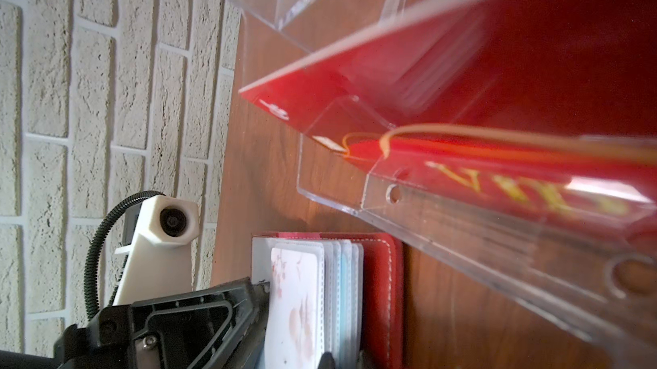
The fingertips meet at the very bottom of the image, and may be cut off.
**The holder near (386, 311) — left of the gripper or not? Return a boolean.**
False

